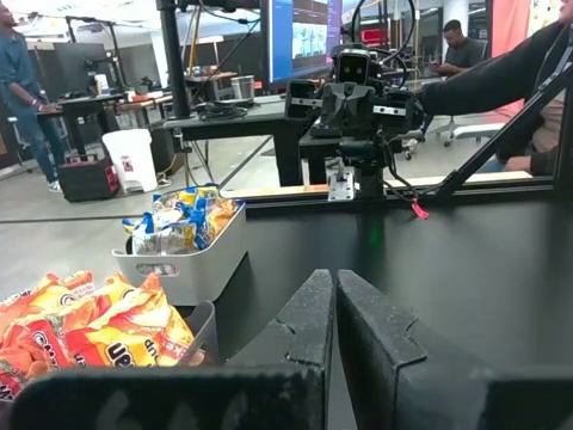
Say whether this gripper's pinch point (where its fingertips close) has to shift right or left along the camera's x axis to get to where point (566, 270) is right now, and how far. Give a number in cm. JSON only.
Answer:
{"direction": "right", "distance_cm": 34.6}

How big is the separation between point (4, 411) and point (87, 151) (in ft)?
15.746

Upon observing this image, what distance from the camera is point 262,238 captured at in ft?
2.260

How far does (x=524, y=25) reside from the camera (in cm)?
444.0

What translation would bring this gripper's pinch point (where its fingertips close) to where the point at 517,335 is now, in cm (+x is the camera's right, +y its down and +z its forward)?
(22.5, 10.4, 27.8)

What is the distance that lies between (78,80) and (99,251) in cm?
247.6

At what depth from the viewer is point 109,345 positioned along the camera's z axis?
275 mm

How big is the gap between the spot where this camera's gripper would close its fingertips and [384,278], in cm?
43.0

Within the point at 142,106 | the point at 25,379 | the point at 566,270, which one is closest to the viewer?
the point at 25,379

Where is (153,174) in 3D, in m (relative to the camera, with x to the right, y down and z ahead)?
(-1.397, -0.420, 4.111)

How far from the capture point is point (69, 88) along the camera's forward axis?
13.927 feet

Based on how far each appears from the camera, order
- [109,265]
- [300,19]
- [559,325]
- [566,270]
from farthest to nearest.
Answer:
[109,265] → [300,19] → [566,270] → [559,325]

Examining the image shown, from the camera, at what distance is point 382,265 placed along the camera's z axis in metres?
0.550

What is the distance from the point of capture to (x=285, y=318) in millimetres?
75

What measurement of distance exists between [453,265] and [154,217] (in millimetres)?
406

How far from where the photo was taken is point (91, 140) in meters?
4.577

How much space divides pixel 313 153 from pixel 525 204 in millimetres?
615

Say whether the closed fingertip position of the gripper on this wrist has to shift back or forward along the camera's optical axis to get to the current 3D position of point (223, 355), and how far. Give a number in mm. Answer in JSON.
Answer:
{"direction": "forward", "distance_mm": 310}

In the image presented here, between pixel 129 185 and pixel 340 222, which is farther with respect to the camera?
pixel 129 185

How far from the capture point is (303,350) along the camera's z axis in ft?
0.204

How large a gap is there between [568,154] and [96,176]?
4.135 metres

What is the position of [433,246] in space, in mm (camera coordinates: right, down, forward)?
(226, 48, 583)

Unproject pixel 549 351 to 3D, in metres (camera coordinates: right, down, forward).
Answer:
(0.255, 0.132, 0.361)

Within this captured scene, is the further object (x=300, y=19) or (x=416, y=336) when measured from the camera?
(x=300, y=19)

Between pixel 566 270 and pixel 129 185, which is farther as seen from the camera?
pixel 129 185

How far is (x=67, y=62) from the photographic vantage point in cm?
421.3

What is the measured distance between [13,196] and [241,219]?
5.025m
